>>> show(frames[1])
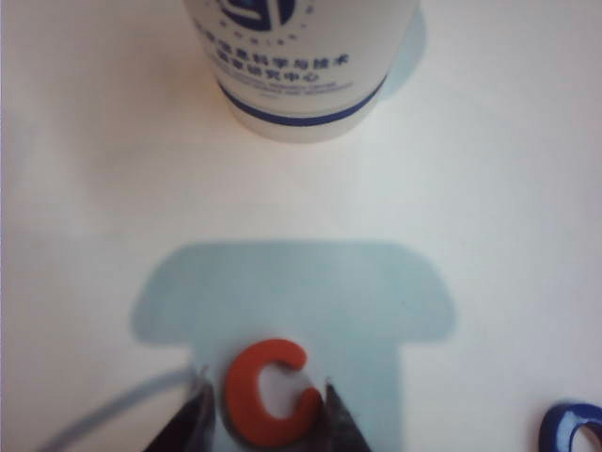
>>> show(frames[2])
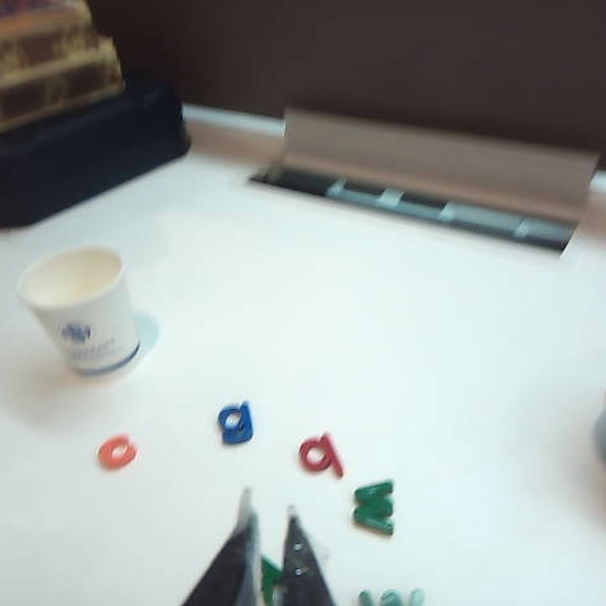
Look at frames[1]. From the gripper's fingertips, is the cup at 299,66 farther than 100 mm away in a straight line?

No.

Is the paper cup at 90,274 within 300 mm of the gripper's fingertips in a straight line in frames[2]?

No.

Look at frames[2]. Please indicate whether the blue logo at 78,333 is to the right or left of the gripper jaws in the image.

left

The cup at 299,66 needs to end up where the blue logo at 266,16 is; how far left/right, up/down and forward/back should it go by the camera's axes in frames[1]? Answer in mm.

left 6, then up 4, then back 14

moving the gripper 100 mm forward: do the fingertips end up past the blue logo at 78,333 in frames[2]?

No.

